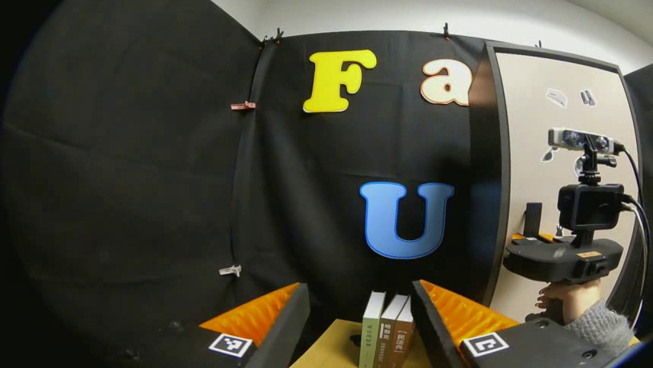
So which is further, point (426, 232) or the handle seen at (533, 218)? point (426, 232)
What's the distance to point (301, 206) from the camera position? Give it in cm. 91.9 centimetres
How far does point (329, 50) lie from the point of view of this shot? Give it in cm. 95.3 centimetres
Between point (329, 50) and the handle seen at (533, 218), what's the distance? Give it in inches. 41.6 inches
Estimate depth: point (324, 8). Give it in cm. 103.8 centimetres
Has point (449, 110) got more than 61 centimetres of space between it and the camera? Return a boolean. true
